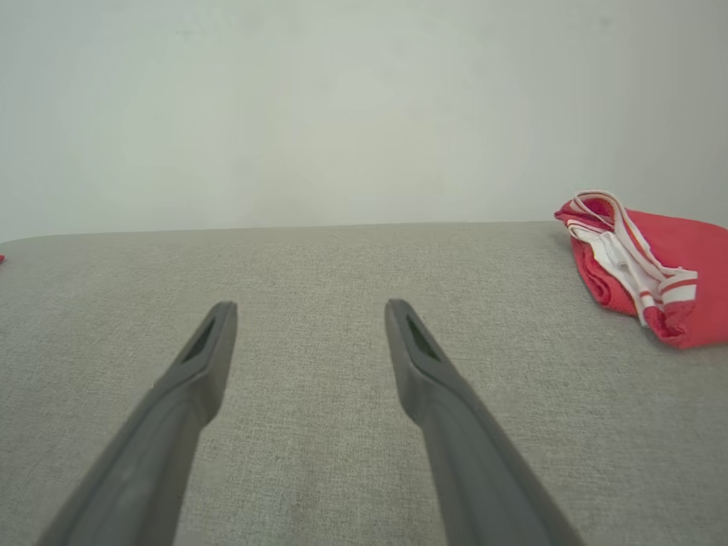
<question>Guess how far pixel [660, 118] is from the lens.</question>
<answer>21.8 in</answer>
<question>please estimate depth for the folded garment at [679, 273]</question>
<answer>9.9 in</answer>
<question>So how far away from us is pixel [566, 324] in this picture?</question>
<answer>10.8 in</answer>
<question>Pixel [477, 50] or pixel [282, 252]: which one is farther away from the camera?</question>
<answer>pixel [477, 50]</answer>
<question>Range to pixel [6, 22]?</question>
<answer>21.6 in</answer>
